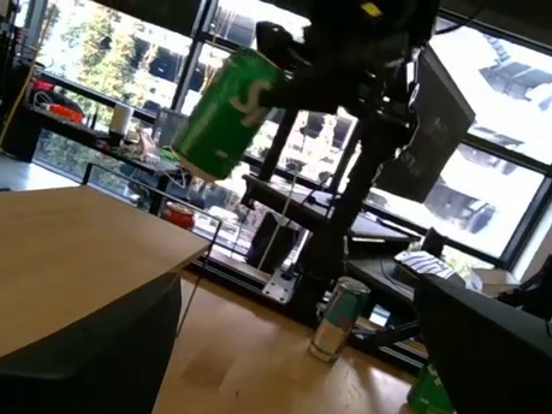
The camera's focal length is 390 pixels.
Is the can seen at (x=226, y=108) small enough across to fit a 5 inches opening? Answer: yes
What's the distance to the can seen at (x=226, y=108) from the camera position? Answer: 35.0 centimetres
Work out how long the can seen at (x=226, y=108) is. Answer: 12.6 centimetres
